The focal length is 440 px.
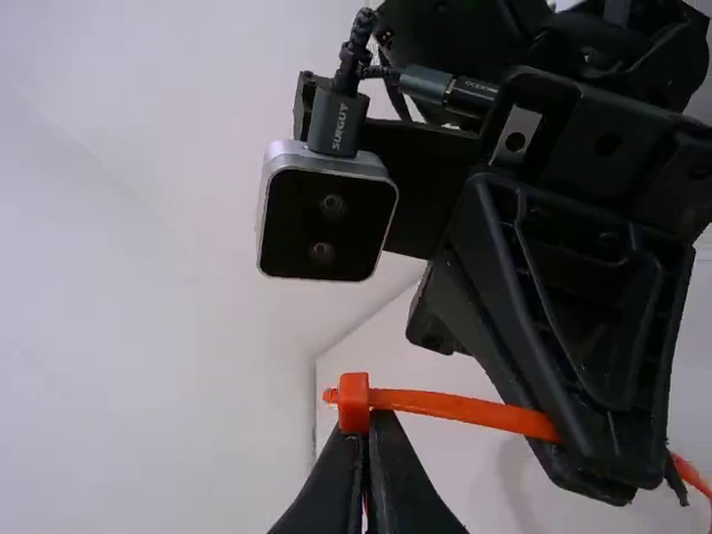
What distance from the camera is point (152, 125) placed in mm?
803

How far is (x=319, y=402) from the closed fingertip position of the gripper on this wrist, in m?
0.809

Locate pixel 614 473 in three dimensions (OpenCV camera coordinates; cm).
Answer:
(4.3, 3.5, 7.5)

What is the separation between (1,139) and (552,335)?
856mm

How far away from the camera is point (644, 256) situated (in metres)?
0.118

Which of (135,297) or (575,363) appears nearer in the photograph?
(575,363)

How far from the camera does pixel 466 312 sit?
0.403ft

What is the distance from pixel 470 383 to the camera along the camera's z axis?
2.031 feet

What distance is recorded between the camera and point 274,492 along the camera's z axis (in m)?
0.617

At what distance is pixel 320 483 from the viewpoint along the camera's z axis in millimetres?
62

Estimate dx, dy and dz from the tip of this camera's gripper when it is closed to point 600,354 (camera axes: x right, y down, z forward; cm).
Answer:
(6.5, -1.1, 2.5)

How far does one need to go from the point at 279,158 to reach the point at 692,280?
0.544 meters

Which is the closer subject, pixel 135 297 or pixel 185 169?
pixel 135 297

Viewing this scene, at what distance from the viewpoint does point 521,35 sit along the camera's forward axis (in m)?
0.198

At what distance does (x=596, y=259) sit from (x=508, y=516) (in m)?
0.413

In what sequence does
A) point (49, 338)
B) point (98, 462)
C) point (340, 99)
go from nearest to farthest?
1. point (340, 99)
2. point (98, 462)
3. point (49, 338)

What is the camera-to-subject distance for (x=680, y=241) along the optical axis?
122 mm

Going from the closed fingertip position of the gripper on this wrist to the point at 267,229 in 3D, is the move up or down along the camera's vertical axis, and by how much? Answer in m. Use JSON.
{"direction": "up", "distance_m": 0.048}

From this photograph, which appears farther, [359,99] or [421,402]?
[359,99]

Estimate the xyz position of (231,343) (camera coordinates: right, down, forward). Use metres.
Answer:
(-0.244, 0.131, 0.792)

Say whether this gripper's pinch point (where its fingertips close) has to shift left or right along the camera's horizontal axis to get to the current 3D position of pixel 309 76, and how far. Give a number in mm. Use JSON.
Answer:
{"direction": "left", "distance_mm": 21}

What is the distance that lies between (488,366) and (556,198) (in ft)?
0.176

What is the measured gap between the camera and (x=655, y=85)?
0.201 m

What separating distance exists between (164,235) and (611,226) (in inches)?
34.45

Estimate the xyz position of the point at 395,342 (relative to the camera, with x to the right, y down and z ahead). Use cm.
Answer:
(5.8, 13.7, 84.4)

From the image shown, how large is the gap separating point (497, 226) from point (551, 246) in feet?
0.064

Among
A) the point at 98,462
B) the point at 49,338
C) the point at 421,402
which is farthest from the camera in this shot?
the point at 49,338
